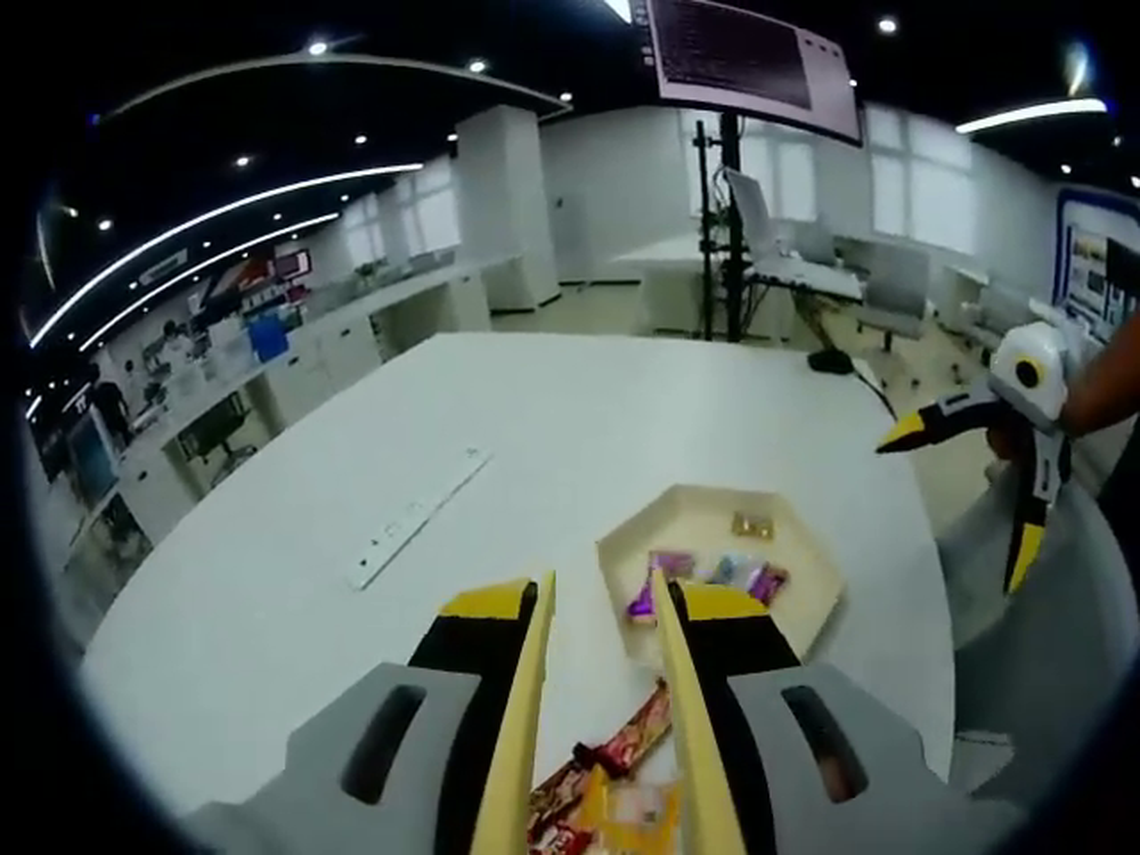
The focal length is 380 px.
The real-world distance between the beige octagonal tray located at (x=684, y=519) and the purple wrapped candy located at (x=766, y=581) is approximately 11.6 centimeters.
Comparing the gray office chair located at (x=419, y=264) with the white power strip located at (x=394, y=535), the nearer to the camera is the white power strip.
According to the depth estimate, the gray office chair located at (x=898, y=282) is 188.1 centimeters from the camera.
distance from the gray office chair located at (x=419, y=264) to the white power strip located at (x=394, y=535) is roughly 461.8 centimeters
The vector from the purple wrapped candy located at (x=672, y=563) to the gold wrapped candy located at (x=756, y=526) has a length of 9.9 centimeters.
